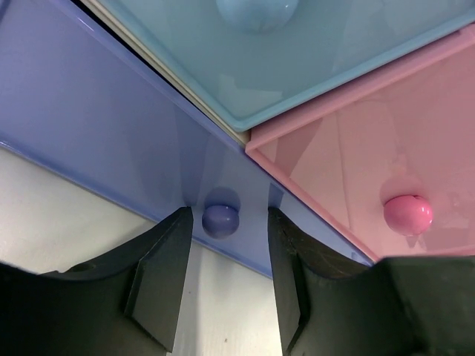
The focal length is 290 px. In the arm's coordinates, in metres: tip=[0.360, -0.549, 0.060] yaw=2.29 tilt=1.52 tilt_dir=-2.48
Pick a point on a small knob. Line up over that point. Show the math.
Small knob: pixel (220, 220)
Spot straight below the gripper: (227, 214)
Offset right in the picture: about -0.004 m
Offset up in the picture: about -0.005 m
Picture right, in the arm's axes = (cos(yaw), sin(yaw)) = (cos(2.29), sin(2.29)) = (-0.659, 0.752)
Picture up, in the arm's axes = (-sin(yaw), cos(yaw)) = (-0.752, -0.659)
Move = offset right * picture right + offset up * picture up = -0.004 * (-0.659, 0.752) + (-0.005) * (-0.752, -0.659) = (0.006, 0.000) m
Goal = tip + move = (0.360, -0.549) + (0.006, 0.000) = (0.366, -0.549) m
Length of the move = sqrt(0.006^2 + 0.000^2) = 0.006 m
Already lined up (within 0.02 m)? 0.006 < 0.02, so yes
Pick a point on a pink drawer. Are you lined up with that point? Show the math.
Pink drawer: pixel (390, 135)
Spot straight below the gripper: (227, 214)
Offset right in the picture: about -0.006 m, ignoring height (the point only appears right of the landing spot because of the viewpoint)
Offset up in the picture: about -0.004 m
Picture right, in the arm's axes = (cos(yaw), sin(yaw)) = (cos(2.29), sin(2.29)) = (-0.659, 0.752)
Picture up, in the arm's axes = (-sin(yaw), cos(yaw)) = (-0.752, -0.659)
Move = offset right * picture right + offset up * picture up = -0.006 * (-0.659, 0.752) + (-0.004) * (-0.752, -0.659) = (0.007, -0.002) m
Goal = tip + move = (0.360, -0.549) + (0.007, -0.002) = (0.367, -0.551) m
Length of the move = sqrt(0.007^2 + (-0.002)^2) = 0.007 m
Lined up (within 0.02 m)? 0.007 < 0.02, so yes
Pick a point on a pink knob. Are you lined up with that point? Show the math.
Pink knob: pixel (408, 213)
Spot straight below the gripper: (227, 214)
Offset right in the picture: about 0.036 m
Offset up in the picture: about -0.013 m
Picture right, in the arm's axes = (cos(yaw), sin(yaw)) = (cos(2.29), sin(2.29)) = (-0.659, 0.752)
Picture up, in the arm's axes = (-sin(yaw), cos(yaw)) = (-0.752, -0.659)
Move = offset right * picture right + offset up * picture up = 0.036 * (-0.659, 0.752) + (-0.013) * (-0.752, -0.659) = (-0.014, 0.036) m
Goal = tip + move = (0.360, -0.549) + (-0.014, 0.036) = (0.346, -0.513) m
Length of the move = sqrt((-0.014)^2 + 0.036^2) = 0.039 m
Lined up (within 0.02 m)? 0.039 >= 0.02, so no
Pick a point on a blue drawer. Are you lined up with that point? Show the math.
Blue drawer: pixel (87, 113)
Spot straight below the gripper: (227, 214)
Offset right in the picture: about -0.078 m
Offset up in the picture: about 0.005 m
Picture right, in the arm's axes = (cos(yaw), sin(yaw)) = (cos(2.29), sin(2.29)) = (-0.659, 0.752)
Picture up, in the arm's axes = (-sin(yaw), cos(yaw)) = (-0.752, -0.659)
Move = offset right * picture right + offset up * picture up = -0.078 * (-0.659, 0.752) + 0.005 * (-0.752, -0.659) = (0.048, -0.062) m
Goal = tip + move = (0.360, -0.549) + (0.048, -0.062) = (0.408, -0.611) m
Length of the move = sqrt(0.048^2 + (-0.062)^2) = 0.078 m
Lined up (within 0.02 m)? 0.078 >= 0.02, so no
